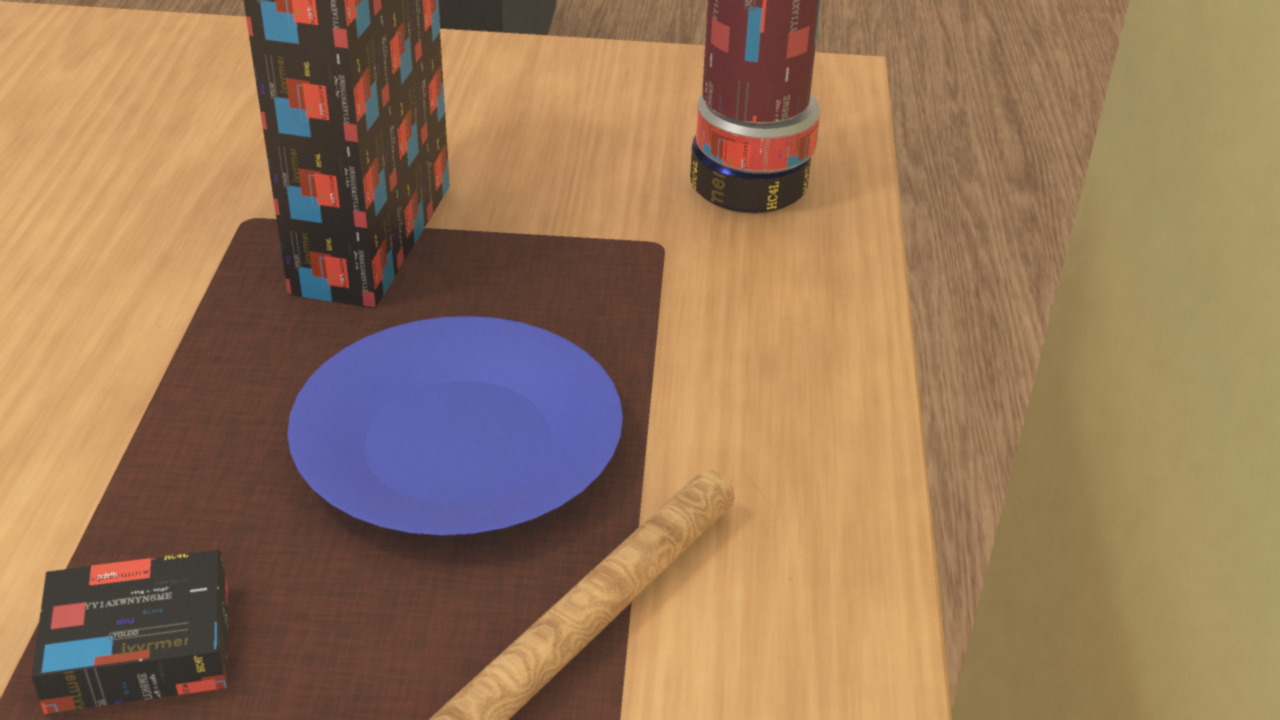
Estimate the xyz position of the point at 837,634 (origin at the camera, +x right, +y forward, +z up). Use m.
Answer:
(0.099, 0.741, -0.137)

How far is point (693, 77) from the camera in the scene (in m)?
1.195

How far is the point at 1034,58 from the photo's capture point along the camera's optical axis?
10.840ft

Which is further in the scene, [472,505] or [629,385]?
[629,385]

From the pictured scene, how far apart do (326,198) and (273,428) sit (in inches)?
5.73

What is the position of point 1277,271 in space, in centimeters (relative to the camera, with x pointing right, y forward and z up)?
(36.1, 83.8, 5.0)

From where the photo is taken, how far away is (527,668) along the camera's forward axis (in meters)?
0.689

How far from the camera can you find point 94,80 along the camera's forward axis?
3.821 feet

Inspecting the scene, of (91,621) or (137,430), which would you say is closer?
(91,621)

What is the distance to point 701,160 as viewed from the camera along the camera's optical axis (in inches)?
40.72

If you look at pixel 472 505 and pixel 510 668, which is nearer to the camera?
pixel 510 668

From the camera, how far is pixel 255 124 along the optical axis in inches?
44.02

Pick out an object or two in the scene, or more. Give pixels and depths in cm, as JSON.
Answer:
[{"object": "box", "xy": [131, 631], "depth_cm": 69.4}]

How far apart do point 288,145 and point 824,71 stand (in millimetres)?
501

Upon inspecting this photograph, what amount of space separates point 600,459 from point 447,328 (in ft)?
0.491

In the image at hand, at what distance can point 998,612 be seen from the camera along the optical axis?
5.036ft

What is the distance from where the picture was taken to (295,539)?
0.782 m

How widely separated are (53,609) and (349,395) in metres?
0.212
